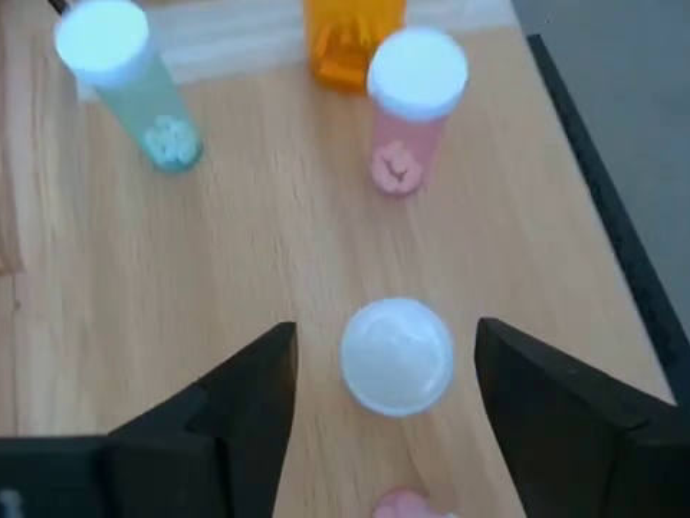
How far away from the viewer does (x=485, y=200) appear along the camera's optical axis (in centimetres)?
17.7

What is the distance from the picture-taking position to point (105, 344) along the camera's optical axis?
0.532ft

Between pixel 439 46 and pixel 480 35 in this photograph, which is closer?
pixel 439 46

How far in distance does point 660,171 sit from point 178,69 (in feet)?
4.645

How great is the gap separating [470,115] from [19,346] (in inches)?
12.39

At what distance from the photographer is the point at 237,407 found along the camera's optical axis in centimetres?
6.6

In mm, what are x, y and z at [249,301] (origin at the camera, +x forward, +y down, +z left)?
(165, 15, 34)

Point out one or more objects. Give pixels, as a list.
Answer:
- white-capped bottle (397,357)

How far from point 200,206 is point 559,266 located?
13.5 cm

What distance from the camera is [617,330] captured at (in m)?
0.160

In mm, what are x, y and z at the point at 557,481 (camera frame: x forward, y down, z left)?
(73, 35, -34)

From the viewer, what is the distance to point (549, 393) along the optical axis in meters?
0.075

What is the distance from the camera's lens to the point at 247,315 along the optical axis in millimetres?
164

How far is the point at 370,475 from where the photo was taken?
146mm

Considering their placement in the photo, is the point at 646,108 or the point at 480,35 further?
the point at 646,108

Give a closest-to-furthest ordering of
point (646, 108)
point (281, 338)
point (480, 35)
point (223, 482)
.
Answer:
1. point (223, 482)
2. point (281, 338)
3. point (480, 35)
4. point (646, 108)

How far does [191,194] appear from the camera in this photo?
0.180 meters

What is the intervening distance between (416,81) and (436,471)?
11.7 cm
